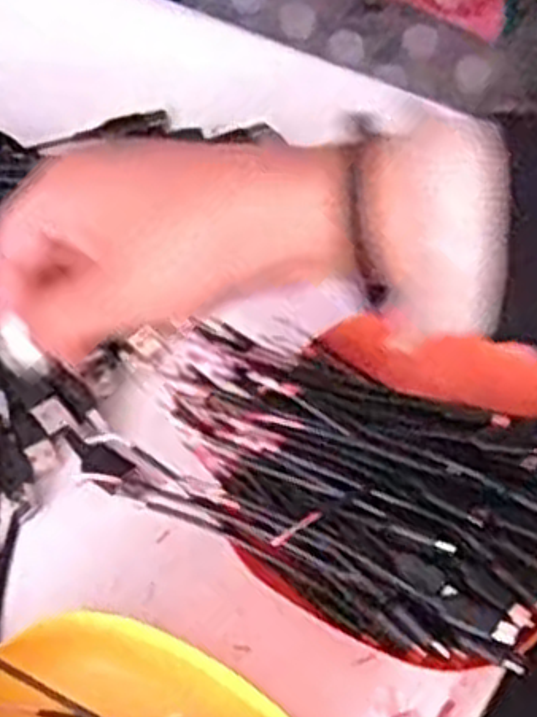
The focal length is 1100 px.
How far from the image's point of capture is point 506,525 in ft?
1.32

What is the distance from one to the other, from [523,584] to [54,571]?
18.6cm

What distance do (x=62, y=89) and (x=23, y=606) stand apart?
0.28 m

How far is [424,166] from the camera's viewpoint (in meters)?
0.33

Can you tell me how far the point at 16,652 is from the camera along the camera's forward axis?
0.40m

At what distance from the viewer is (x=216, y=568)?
44.0 centimetres

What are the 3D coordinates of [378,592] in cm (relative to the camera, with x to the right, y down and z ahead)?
(4.0, 8.4, 39.0)

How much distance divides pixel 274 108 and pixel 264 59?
0.03 metres

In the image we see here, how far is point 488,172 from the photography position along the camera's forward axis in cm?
32.1

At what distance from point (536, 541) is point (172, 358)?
0.16 m

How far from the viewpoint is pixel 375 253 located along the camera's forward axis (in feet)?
1.11

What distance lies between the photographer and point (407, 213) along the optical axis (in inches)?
12.96

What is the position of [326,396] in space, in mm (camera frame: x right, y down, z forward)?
(23, 15, 430)

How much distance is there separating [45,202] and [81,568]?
15.1 cm

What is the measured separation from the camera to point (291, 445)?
1.367 feet

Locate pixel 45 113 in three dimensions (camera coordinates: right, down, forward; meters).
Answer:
(-0.114, -0.126, 0.585)

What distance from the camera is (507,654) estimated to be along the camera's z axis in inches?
14.73
